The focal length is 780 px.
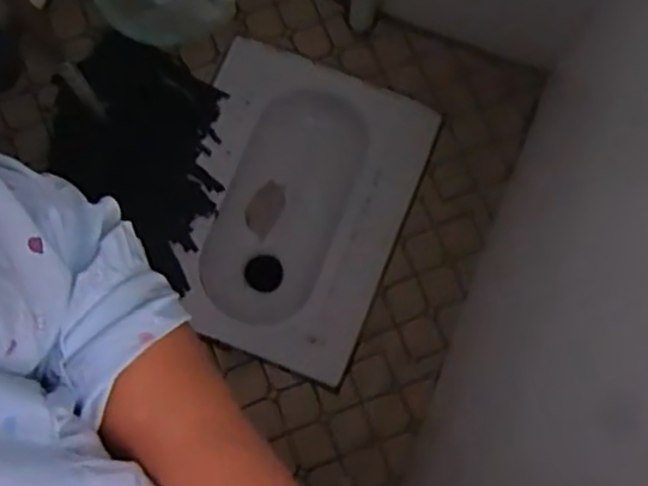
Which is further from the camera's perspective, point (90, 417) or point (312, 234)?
point (312, 234)

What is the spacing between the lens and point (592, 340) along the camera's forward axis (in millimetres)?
1256

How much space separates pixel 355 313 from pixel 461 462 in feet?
0.96

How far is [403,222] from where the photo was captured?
4.481 ft

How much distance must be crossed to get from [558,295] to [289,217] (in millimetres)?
506

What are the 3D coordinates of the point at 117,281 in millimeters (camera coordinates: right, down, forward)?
(-105, 20, 396)

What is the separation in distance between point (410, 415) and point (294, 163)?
498 millimetres

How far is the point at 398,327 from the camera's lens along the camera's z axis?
132.3 centimetres

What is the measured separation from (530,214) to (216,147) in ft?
1.83

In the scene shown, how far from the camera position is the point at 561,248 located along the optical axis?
131.3cm

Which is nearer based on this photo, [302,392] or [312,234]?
[302,392]

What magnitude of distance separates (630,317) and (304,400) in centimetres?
53.7

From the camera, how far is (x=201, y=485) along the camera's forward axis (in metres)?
0.37

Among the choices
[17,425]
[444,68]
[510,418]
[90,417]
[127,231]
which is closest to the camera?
[17,425]

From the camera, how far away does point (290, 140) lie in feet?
4.68

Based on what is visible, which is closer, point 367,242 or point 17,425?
point 17,425

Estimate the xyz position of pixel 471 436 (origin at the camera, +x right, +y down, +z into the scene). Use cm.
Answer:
(23.6, 30.9, 125.7)

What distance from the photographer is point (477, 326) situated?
1317 mm

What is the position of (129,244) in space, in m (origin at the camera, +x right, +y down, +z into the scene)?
(-0.104, 0.001, 0.416)

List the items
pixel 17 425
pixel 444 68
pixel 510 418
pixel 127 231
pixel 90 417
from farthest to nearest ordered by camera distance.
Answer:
pixel 444 68 > pixel 510 418 > pixel 127 231 > pixel 90 417 > pixel 17 425

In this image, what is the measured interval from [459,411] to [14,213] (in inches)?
41.11

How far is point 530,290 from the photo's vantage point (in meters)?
1.32

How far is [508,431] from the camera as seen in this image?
1.25 metres
